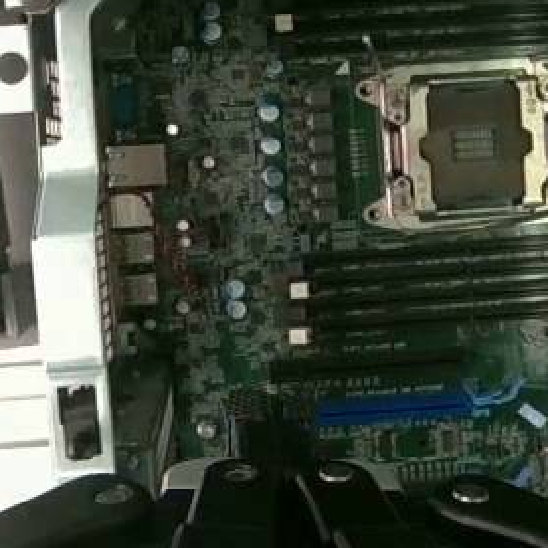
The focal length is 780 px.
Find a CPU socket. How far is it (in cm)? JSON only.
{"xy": [475, 157], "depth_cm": 35.1}
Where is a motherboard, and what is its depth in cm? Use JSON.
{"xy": [440, 196], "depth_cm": 35.1}
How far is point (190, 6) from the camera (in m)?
0.35
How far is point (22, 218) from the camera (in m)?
0.36
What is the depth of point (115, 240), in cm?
33.2
